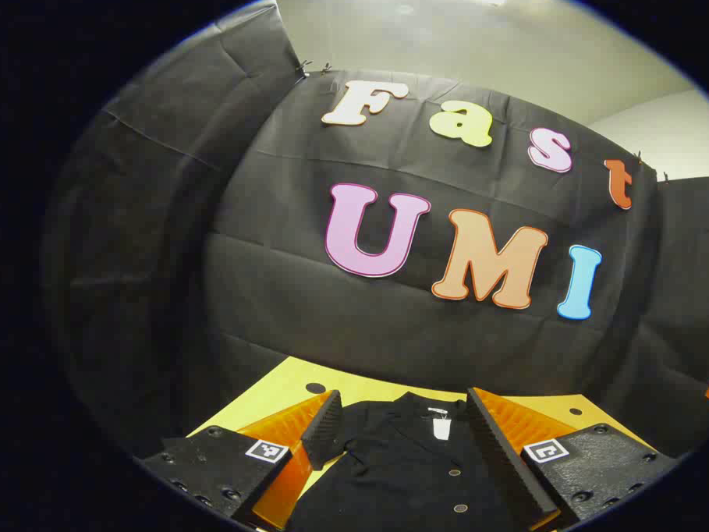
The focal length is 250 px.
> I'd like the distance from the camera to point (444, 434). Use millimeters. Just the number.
377
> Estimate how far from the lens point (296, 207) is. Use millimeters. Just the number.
790
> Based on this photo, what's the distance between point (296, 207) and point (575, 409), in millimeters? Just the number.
1231
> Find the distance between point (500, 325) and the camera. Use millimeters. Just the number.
631
